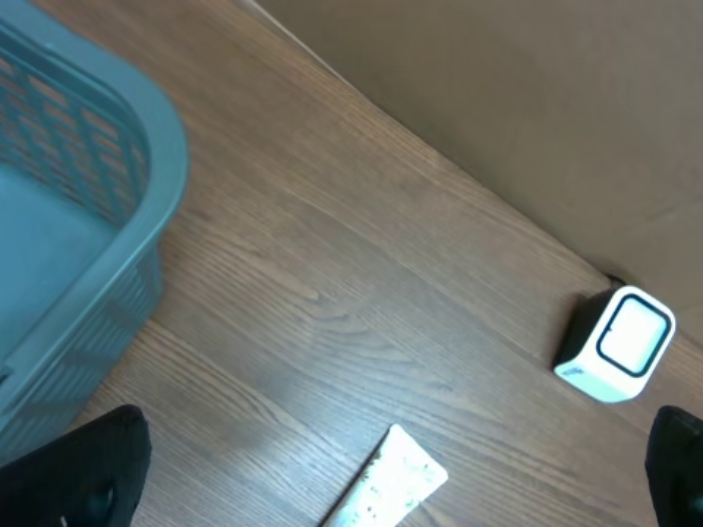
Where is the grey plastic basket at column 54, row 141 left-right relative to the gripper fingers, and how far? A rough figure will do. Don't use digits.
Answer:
left: twenty-five centimetres
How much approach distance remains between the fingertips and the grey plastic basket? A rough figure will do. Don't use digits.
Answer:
twenty-nine centimetres
